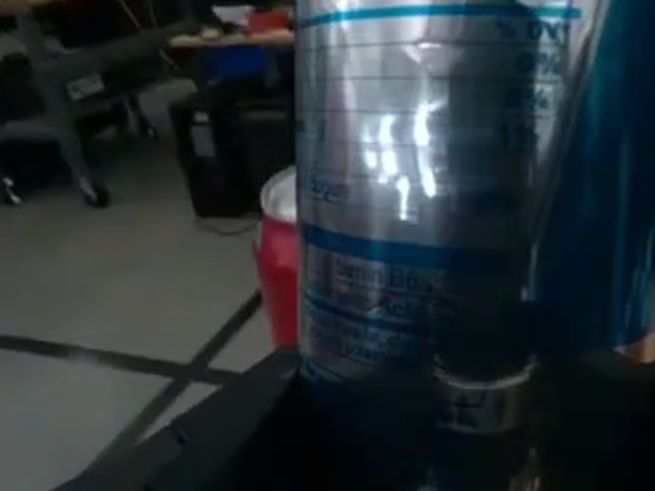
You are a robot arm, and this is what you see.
- In this picture, how far from the camera is the silver-and-blue beverage can at 487,23?
A) 37 mm
B) 22 mm
C) 65 mm
D) 111 mm
- C
- Measure how far the silver-and-blue beverage can at 487,23 sits above or below the gripper's centerline in the wrist view.
A) 56 mm down
B) 56 mm up
- B
